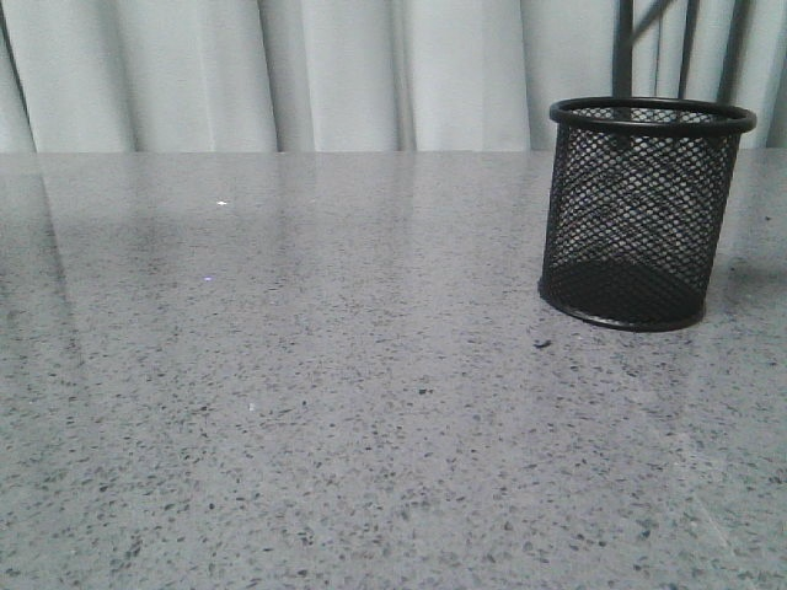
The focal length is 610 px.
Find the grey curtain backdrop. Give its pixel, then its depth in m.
(76, 75), 0.637 m
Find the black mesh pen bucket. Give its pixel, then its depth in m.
(638, 184), 0.261 m
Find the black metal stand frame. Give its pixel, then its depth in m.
(626, 32), 0.743 m
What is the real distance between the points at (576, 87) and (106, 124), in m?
0.522
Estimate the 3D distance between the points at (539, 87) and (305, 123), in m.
0.272
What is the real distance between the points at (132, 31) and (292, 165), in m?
0.224
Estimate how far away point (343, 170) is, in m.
0.683
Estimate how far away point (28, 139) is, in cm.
66.6
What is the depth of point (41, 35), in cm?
62.2
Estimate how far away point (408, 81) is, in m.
0.673
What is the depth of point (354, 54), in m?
0.634
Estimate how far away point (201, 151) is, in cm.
71.0
